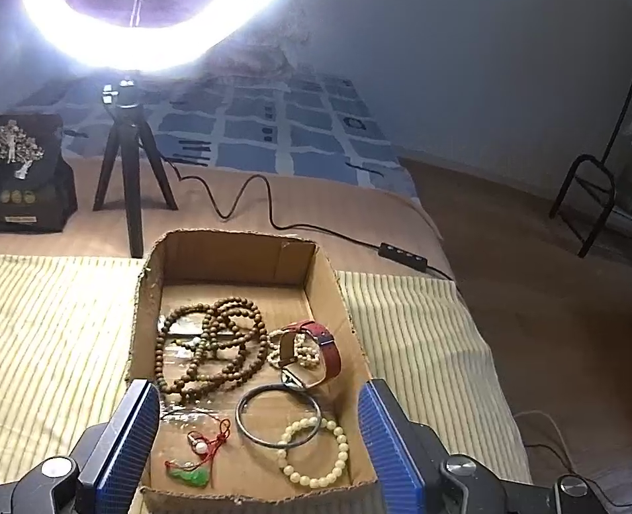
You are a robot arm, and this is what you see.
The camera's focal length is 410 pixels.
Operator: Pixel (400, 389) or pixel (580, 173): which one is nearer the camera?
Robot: pixel (400, 389)
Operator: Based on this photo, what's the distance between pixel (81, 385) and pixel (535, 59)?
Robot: about 2.018 m
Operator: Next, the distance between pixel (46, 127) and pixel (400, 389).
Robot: about 0.493 m
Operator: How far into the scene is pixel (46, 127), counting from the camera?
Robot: about 0.394 m
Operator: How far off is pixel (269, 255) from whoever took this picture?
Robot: about 0.425 m
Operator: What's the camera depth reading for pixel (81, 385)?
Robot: about 0.292 m
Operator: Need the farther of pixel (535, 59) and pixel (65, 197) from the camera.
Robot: pixel (535, 59)
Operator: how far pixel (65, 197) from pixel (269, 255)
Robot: about 0.279 m
